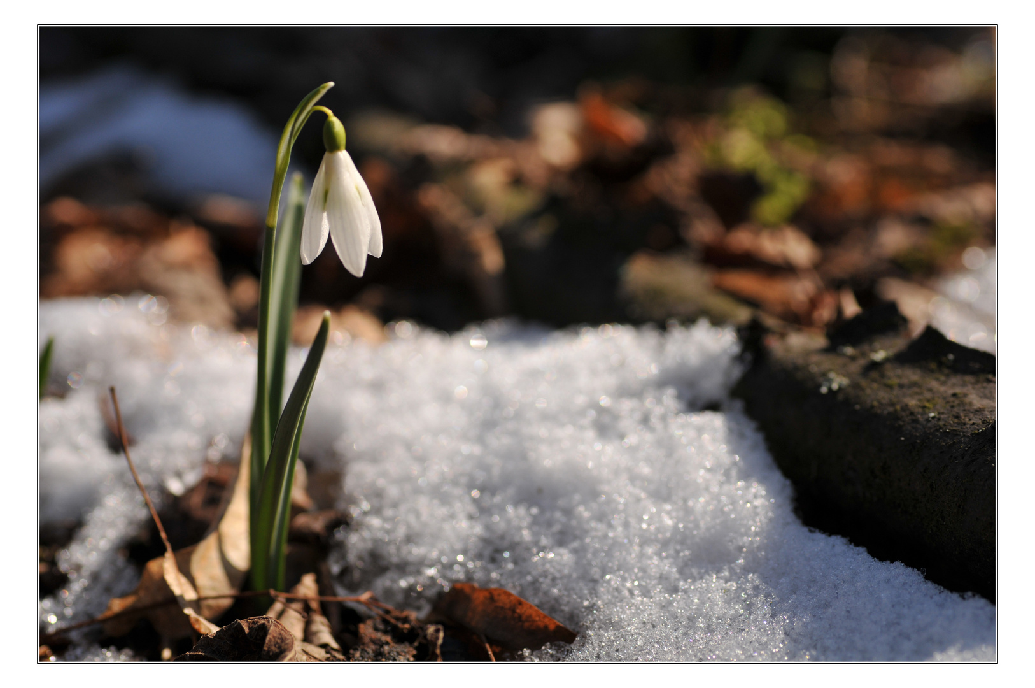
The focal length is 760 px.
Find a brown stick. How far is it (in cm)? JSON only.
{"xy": [232, 595], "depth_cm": 16.2}
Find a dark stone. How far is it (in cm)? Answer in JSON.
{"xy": [885, 443], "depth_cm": 16.4}
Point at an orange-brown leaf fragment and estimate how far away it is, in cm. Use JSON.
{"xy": [191, 574], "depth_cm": 16.7}
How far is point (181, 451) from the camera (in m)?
0.212
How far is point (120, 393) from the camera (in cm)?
23.3
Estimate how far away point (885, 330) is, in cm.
19.7
